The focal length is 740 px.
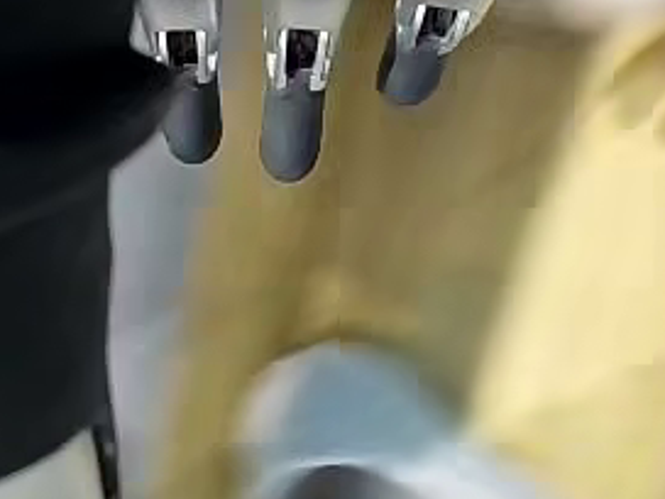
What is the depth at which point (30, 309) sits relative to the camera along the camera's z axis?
0.183 ft

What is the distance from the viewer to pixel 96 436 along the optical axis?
0.070 m

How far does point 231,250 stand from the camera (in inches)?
14.84

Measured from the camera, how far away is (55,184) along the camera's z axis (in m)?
0.053

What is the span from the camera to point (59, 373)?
6.0 cm

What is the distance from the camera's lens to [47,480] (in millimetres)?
62

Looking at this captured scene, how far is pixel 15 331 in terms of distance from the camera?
0.181 ft

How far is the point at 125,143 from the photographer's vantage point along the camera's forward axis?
0.190 feet
